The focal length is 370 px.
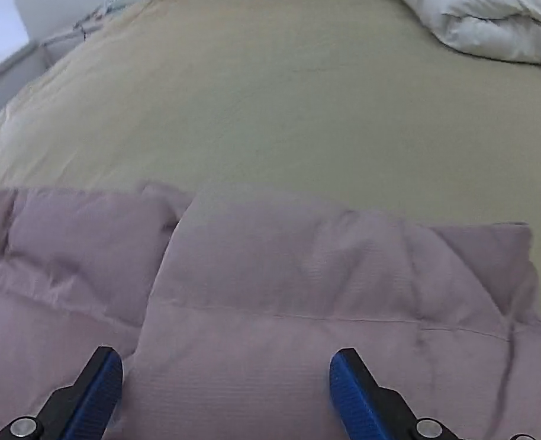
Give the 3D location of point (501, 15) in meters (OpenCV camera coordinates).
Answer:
(0.423, -0.382, 0.509)

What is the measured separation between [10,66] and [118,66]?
3.786ft

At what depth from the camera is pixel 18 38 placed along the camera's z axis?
143.0 centimetres

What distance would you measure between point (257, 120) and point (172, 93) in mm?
187

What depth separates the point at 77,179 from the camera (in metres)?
0.44

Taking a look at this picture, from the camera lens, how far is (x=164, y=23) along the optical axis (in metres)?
0.97

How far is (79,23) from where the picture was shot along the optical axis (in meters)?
1.52

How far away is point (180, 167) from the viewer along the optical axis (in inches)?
17.28

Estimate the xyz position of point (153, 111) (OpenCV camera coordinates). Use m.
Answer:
(-0.177, -0.174, 0.555)

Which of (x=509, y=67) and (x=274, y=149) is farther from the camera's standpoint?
(x=509, y=67)

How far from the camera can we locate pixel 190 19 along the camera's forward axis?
38.19 inches

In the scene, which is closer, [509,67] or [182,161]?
[182,161]

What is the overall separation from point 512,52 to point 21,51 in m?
1.93

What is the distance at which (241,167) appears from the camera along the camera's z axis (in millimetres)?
431

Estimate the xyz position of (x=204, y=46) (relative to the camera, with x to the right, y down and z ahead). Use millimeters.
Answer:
(-135, -390, 767)

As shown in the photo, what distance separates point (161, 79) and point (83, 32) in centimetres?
115.4

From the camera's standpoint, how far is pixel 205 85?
610 mm

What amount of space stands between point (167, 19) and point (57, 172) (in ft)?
2.54

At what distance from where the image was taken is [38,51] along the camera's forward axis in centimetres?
150.1

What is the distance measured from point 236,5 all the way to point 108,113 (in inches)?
28.10
